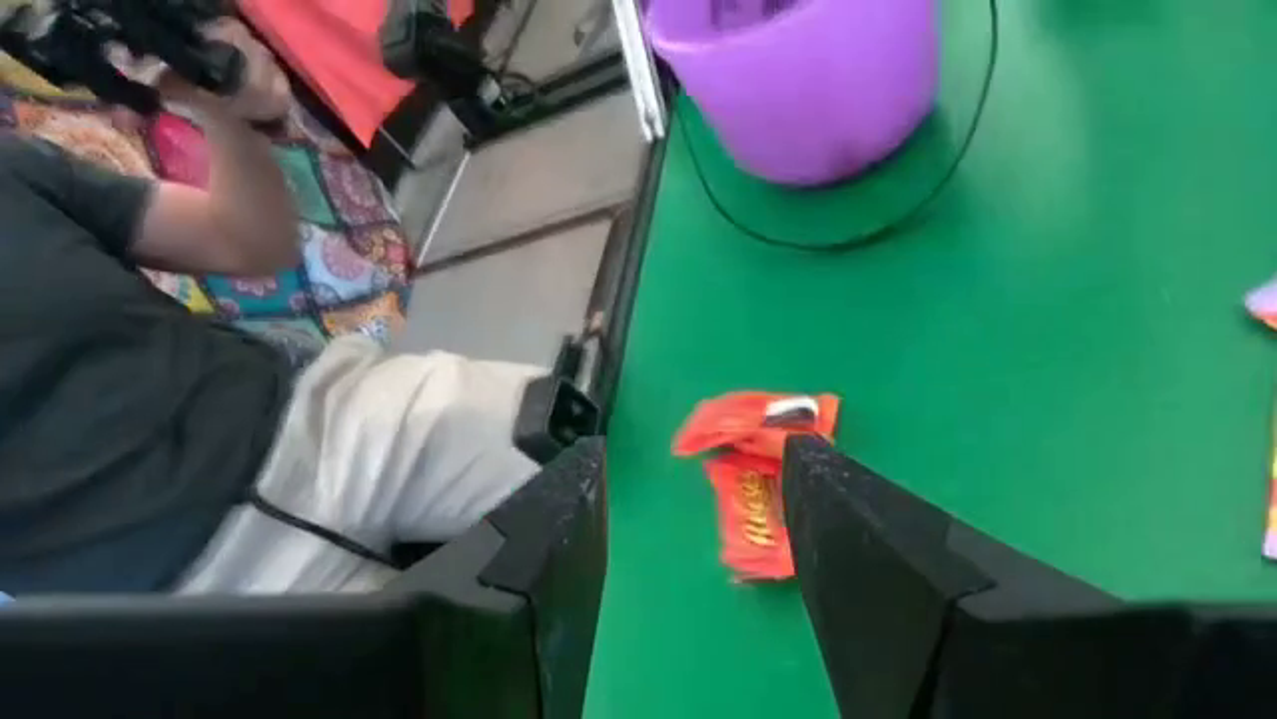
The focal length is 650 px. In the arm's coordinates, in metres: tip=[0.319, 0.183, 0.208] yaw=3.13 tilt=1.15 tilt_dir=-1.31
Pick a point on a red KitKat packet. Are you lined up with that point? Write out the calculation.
Red KitKat packet: at (743, 476)
Where the gripper would land if lowered straight down: (939, 718)
Offset right in the picture ~ -0.061 m
Offset up in the picture ~ 0.115 m
Picture right, in the arm's axes = (cos(yaw), sin(yaw)) = (cos(3.13), sin(3.13)) = (-1.000, 0.012)
Picture up, in the arm's axes = (-sin(yaw), cos(yaw)) = (-0.012, -1.000)
Move = offset right * picture right + offset up * picture up = -0.061 * (-1.000, 0.012) + 0.115 * (-0.012, -1.000) = (0.060, -0.116) m
Goal = tip + move = (0.319, 0.183) + (0.060, -0.116) = (0.379, 0.067) m
Length of the move = sqrt(0.060**2 + (-0.116)**2) = 0.131 m
Lined up (within 0.02 m)? 0.131 >= 0.02, so no
